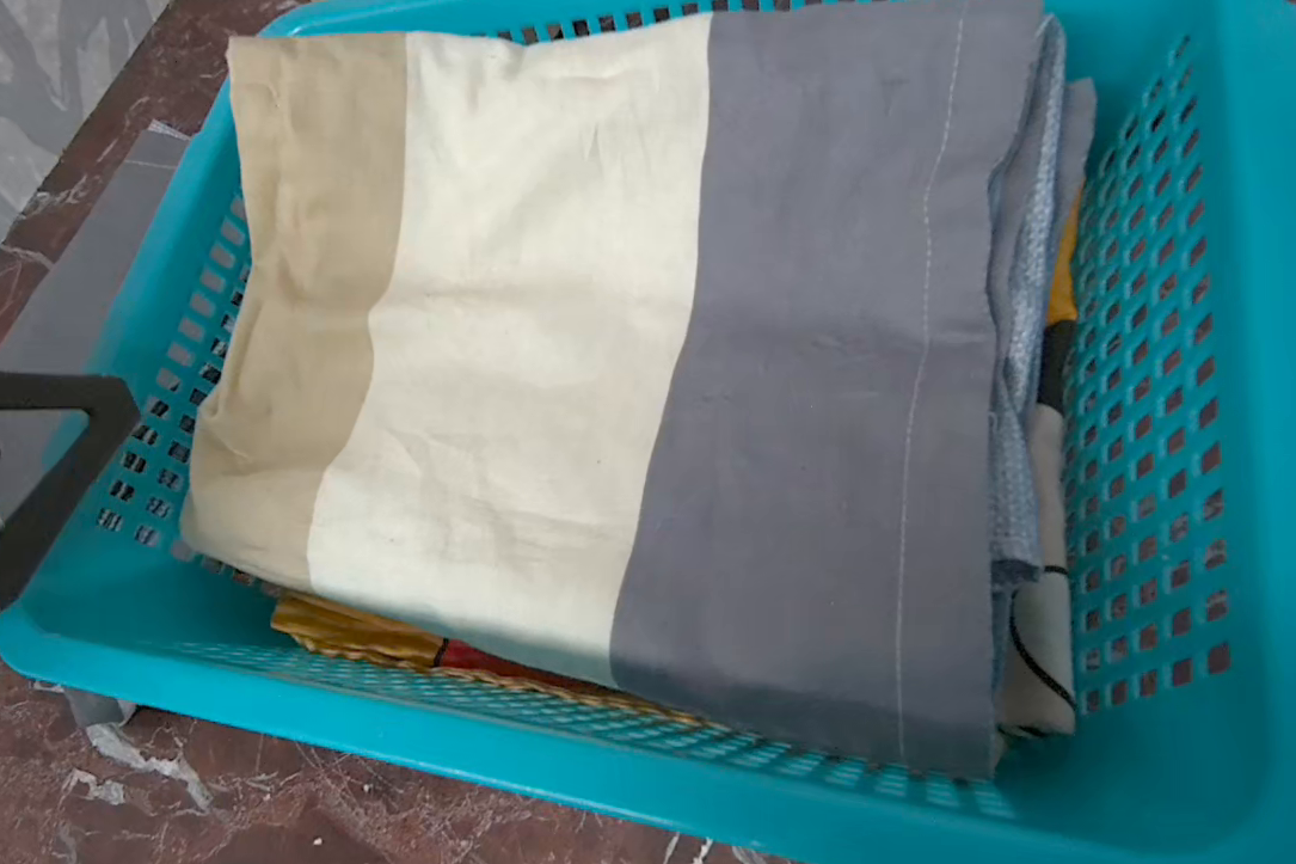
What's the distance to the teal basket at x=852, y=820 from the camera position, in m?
0.164 m

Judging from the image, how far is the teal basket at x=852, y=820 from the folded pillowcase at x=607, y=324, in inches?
6.9 in

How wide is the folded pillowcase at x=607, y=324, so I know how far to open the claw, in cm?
28.0 cm

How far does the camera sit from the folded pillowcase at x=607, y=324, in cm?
28.3 cm

